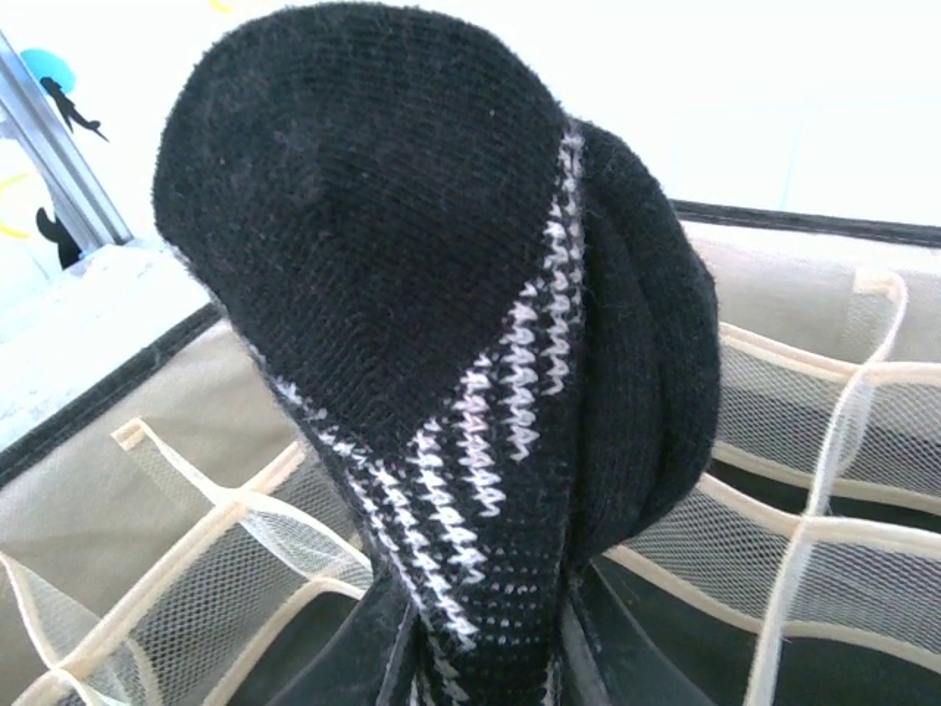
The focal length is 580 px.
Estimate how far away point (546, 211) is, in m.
0.060
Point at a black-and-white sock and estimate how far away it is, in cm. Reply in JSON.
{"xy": [441, 294], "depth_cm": 6.1}
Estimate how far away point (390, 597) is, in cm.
6.8
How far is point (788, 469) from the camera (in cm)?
22.9
